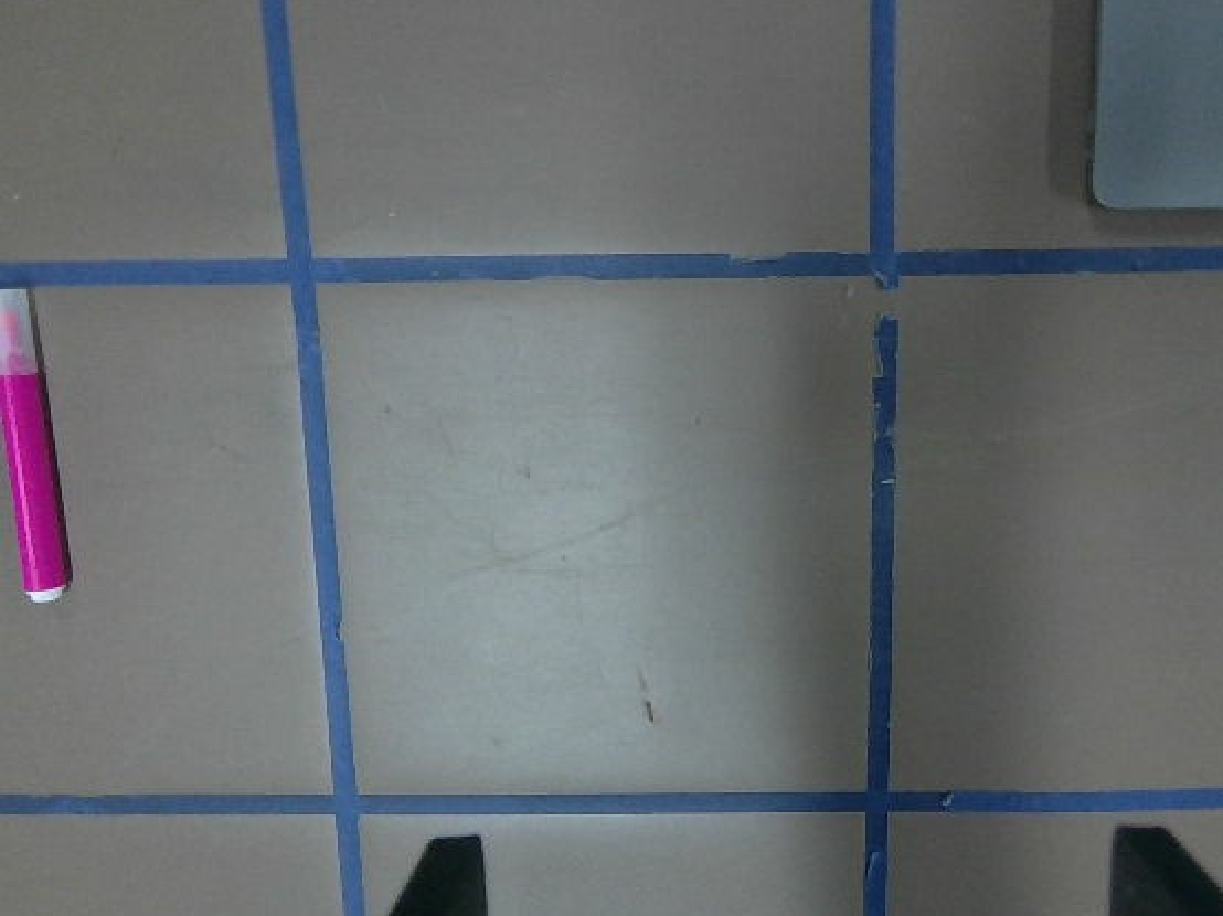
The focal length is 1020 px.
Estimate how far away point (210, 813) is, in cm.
47.0
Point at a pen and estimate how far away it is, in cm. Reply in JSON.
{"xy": [23, 382], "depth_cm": 42.5}
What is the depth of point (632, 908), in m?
0.479
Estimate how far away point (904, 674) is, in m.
0.456
